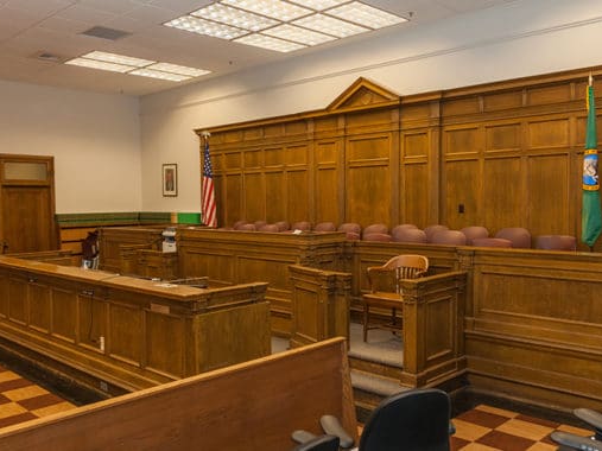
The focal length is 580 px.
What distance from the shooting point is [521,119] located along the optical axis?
7022 millimetres

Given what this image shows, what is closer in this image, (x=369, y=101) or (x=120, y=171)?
(x=369, y=101)

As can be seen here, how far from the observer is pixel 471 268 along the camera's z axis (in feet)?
16.4

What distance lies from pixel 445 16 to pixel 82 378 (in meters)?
5.97

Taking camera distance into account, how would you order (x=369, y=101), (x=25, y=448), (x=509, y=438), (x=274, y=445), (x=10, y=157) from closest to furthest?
(x=25, y=448), (x=274, y=445), (x=509, y=438), (x=369, y=101), (x=10, y=157)

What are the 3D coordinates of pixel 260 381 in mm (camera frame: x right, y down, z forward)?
(-184, 708, 2639)

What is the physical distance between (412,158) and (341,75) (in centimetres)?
179

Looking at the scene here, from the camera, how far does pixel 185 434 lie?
237cm

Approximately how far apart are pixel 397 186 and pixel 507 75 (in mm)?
2010

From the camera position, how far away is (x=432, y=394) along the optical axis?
2.09 meters

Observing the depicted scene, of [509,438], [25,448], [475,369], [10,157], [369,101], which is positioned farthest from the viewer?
[10,157]

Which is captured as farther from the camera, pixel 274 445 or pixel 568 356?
pixel 568 356

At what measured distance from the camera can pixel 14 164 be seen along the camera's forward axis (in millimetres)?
10640

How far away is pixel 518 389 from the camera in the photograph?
4718 millimetres

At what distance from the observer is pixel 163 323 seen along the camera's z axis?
4.15 meters

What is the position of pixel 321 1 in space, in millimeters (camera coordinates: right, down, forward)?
(230, -2590, 6764)

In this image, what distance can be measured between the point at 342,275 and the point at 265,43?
4.92m

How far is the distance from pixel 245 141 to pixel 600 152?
5737 mm

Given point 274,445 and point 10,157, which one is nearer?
point 274,445

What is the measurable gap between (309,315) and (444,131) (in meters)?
3.83

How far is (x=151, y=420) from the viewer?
7.35 ft

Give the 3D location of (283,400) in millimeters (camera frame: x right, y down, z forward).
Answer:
(-85, 822, 2735)

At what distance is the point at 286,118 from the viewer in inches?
374
